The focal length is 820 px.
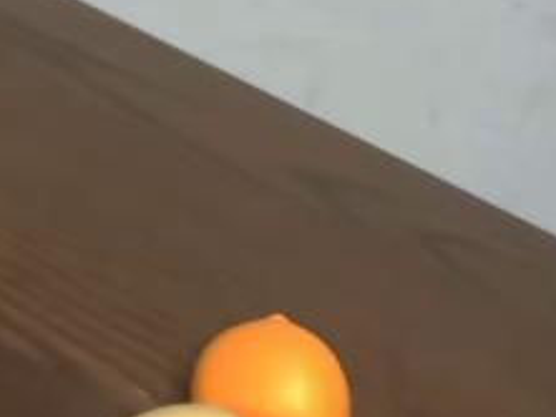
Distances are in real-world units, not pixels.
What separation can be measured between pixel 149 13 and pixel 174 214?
0.236 metres

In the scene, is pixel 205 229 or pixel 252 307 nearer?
pixel 252 307

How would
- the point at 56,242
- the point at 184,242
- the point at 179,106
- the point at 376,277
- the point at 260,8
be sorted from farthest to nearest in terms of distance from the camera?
the point at 260,8
the point at 179,106
the point at 376,277
the point at 184,242
the point at 56,242

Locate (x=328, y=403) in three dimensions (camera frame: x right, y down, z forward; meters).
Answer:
(0.018, 0.069, 0.290)

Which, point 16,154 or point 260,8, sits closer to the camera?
point 16,154

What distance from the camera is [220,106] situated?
58.4 cm

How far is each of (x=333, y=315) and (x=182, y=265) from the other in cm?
8.4

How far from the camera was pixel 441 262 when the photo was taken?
0.525 metres

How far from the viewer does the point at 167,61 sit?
60.9 centimetres

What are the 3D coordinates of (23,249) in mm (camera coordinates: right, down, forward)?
(-118, 19, 378)

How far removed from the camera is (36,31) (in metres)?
0.566

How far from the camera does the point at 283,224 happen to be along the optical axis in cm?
48.6

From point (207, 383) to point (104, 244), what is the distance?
135 millimetres

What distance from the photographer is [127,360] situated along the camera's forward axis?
348mm

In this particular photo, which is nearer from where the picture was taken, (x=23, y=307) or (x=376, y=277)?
(x=23, y=307)

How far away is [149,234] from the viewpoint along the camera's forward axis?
42.7 centimetres

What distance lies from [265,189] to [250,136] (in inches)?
2.51

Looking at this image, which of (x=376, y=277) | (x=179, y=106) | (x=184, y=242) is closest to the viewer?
(x=184, y=242)

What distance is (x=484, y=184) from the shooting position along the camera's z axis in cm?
62.6

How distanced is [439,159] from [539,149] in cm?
7.3

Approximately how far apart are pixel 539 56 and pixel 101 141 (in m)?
0.308

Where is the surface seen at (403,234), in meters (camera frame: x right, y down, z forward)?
(0.082, 0.017, 0.538)

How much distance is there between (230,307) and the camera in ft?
1.326
